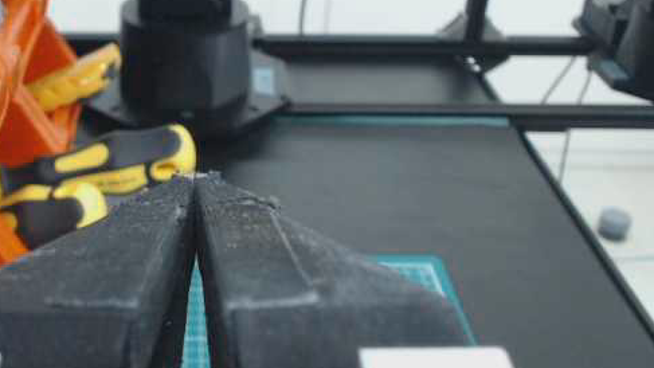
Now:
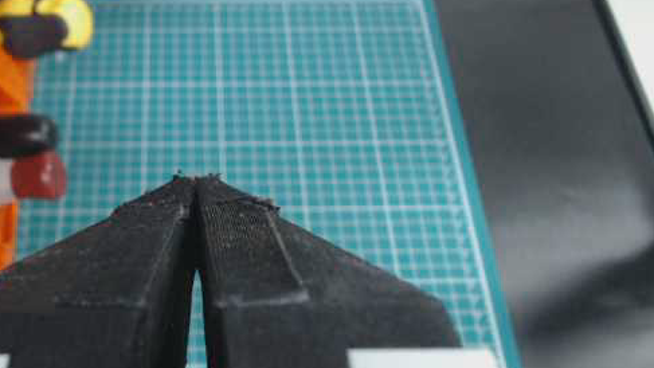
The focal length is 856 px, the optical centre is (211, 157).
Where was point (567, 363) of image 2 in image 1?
out of view
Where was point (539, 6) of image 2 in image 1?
[551, 272]
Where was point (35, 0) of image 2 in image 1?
[52, 188]
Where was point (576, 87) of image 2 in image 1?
[603, 346]
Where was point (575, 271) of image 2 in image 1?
out of view
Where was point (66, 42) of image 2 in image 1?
[80, 225]
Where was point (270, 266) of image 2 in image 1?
on the gripper
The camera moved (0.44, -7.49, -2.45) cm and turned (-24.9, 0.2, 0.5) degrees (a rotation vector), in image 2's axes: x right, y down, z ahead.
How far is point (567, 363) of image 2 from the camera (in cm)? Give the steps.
Match in image 1: out of view, so can't triangulate
Depth by eye: about 46.0 cm
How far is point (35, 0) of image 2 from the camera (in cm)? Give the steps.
Match in image 1: (52, 188)
Lens distortion: small
Without the rotation = (52, 188) rotated by (24.9, -0.2, -0.5) degrees = (34, -202)
Shift in y = -202 - 0 = -202 px
Pixels from centre = -202 - 157 = -359 px
Depth = (focal length * move down - pixels from centre * move ahead) / shift = (856 * (-7.49) - (-359) * (-2.45)) / (-202) = (-6411.44 - 879.55) / (-202) = -7290.99 / (-202) = 36.1 cm
